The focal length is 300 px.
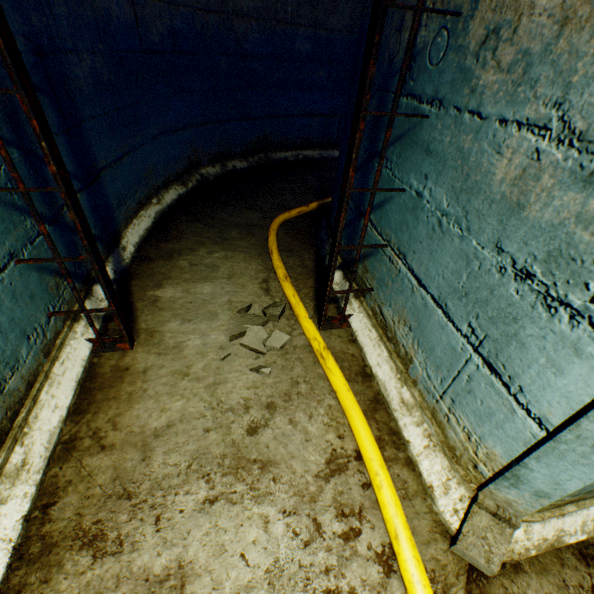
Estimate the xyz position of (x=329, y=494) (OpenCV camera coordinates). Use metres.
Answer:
(0.14, 0.81, 1.22)

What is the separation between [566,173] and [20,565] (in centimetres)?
201

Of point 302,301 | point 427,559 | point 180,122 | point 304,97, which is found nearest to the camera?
point 427,559

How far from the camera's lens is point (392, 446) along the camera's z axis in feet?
4.55

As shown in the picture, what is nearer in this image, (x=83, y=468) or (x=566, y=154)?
(x=566, y=154)

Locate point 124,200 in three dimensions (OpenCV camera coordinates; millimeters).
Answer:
(-1408, -786, 2430)

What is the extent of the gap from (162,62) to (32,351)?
279 cm

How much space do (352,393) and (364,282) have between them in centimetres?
72

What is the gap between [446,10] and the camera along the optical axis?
107cm

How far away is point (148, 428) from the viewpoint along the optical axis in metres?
1.36

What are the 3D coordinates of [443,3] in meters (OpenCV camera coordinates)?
(0.53, -1.07, 1.09)

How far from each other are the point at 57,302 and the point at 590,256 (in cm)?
208

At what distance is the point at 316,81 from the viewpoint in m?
4.20

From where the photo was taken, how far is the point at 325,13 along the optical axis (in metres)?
3.76

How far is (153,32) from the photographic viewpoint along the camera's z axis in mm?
2553

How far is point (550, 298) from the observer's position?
0.80 metres

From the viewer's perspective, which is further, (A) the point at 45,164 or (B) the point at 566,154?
(A) the point at 45,164

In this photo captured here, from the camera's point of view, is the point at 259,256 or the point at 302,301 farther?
the point at 259,256

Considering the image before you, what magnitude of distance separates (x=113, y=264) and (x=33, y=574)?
1.68m

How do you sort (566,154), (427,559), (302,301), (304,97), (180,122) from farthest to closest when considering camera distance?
(304,97)
(180,122)
(302,301)
(427,559)
(566,154)

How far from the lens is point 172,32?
2.75 metres

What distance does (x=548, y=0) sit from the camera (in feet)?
2.45

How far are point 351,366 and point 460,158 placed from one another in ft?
3.77
